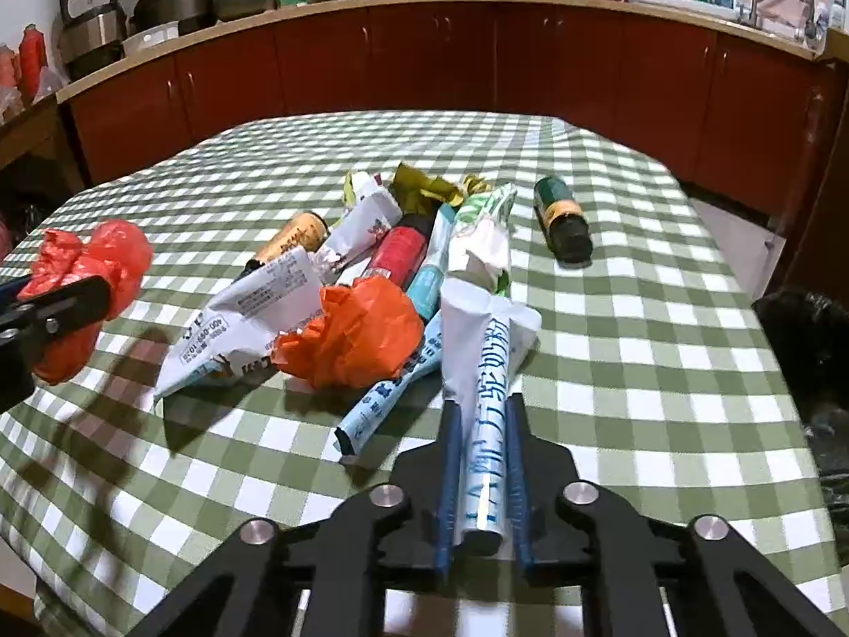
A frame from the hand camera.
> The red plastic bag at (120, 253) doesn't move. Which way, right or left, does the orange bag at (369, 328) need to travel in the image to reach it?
left
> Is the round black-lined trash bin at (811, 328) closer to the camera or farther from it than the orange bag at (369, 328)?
farther
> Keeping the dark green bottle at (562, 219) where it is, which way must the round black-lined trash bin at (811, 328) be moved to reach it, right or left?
left
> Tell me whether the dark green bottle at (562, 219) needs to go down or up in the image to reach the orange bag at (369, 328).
down
